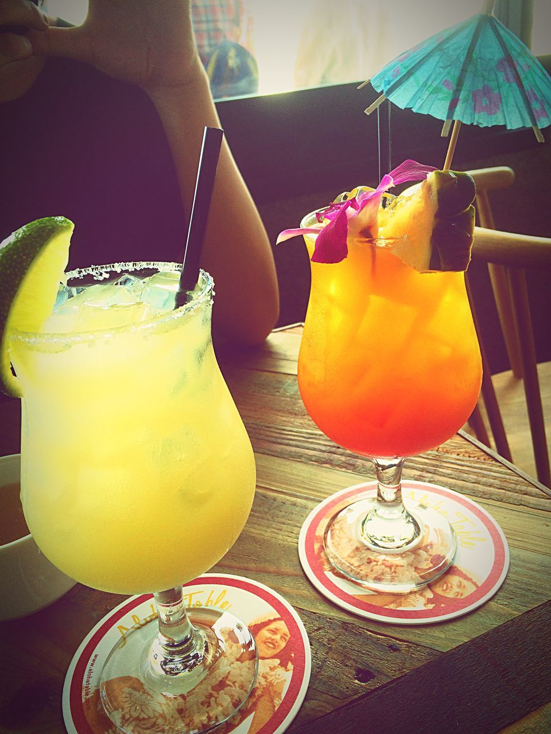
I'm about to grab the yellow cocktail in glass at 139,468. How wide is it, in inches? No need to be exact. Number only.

4

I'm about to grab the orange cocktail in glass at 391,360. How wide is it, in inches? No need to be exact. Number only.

3

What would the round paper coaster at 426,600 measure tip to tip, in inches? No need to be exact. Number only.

4

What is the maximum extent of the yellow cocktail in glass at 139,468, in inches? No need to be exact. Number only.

7

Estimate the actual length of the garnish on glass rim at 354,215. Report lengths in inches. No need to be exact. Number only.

3

